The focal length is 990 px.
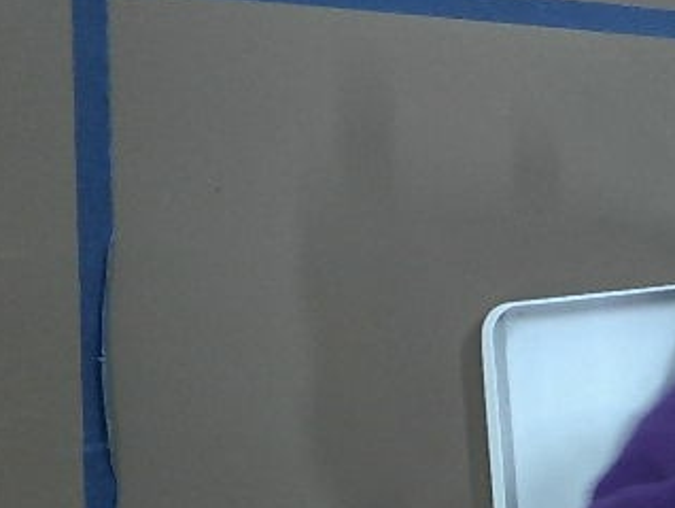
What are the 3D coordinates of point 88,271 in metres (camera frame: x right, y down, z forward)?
(-0.071, 0.005, 0.295)

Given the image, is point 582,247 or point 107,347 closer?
point 107,347

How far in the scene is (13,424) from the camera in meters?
0.290

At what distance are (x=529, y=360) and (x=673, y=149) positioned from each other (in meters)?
0.094

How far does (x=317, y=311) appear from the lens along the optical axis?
31.2 cm

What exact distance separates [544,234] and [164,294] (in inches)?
4.97

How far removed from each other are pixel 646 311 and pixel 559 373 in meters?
0.040

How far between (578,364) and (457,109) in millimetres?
96

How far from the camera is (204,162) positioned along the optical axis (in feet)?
0.996

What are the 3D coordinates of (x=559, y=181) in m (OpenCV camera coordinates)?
(0.076, -0.025, 0.333)

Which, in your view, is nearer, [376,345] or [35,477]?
[35,477]

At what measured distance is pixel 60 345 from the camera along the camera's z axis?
293 mm

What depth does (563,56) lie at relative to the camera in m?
0.333

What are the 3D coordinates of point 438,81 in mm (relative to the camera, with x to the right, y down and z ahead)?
(33, -56, 322)

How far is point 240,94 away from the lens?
12.06 inches

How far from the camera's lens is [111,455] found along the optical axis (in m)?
0.296

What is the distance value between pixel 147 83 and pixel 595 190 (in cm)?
15.1

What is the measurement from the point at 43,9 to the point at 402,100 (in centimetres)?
10.7

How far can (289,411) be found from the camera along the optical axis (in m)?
0.310

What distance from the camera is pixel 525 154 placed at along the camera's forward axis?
0.330 m
